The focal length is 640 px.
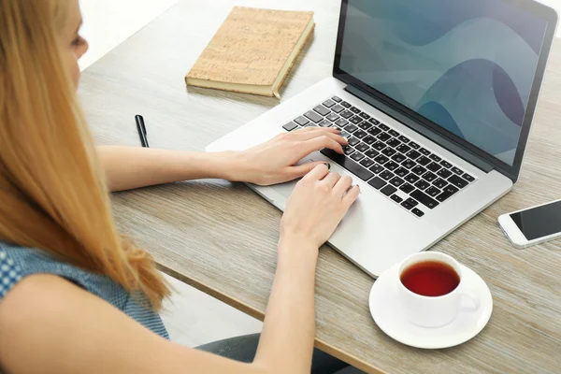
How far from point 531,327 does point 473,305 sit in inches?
3.1

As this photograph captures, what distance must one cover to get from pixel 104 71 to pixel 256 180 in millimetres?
495

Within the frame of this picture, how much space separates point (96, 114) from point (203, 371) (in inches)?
26.9

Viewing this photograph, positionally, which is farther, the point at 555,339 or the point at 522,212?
the point at 522,212

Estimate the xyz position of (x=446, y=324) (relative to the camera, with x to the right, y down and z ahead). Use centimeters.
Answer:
(22, 18, 83)

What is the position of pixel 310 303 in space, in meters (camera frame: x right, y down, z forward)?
(0.04, 0.16, 0.86)

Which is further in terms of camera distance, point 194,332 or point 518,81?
point 194,332

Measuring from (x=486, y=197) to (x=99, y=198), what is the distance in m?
0.58

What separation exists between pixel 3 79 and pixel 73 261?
23cm

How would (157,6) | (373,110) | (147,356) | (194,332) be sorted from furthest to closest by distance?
(157,6), (194,332), (373,110), (147,356)

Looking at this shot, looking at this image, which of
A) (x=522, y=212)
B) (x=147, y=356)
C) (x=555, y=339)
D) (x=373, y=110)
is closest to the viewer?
(x=147, y=356)

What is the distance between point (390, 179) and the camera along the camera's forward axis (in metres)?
1.04

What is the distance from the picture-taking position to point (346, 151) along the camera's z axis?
111 cm

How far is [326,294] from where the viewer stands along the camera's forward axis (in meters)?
0.90

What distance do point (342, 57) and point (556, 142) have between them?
16.3 inches

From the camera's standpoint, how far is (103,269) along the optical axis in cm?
81

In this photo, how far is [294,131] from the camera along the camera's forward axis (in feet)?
3.66

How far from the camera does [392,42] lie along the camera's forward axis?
1131 mm

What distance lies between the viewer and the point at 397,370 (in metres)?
0.80

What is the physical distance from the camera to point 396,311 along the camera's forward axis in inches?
33.9

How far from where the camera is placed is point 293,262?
910 millimetres

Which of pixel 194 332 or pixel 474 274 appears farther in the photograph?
pixel 194 332

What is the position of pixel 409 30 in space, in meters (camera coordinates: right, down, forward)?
(0.22, -0.27, 1.09)
